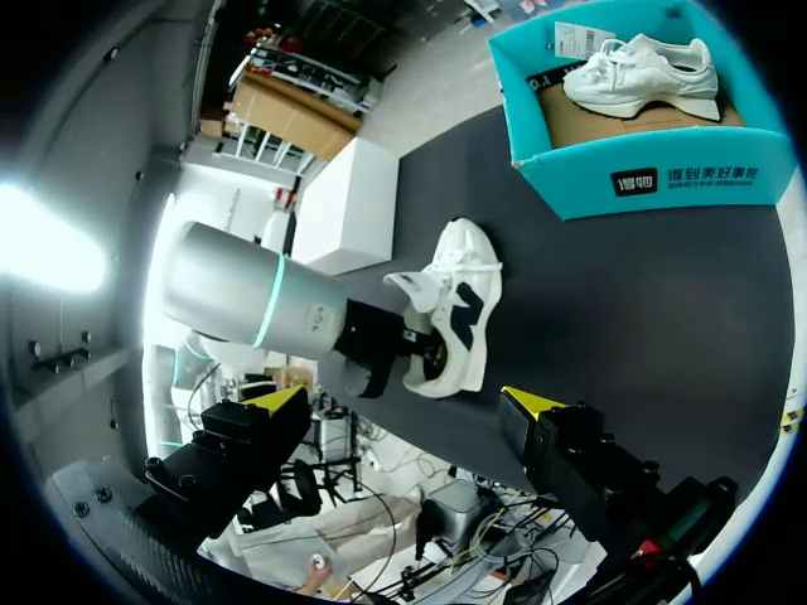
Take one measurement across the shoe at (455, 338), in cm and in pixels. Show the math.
True span ~ 23.3 cm
Opposite edges: (437, 247), (465, 389)
Span in pixels = sqrt((465 - 437)**2 + (389 - 247)**2) = 145 px
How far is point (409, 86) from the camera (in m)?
2.19
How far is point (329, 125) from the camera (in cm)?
274.1
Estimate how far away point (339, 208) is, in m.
0.57
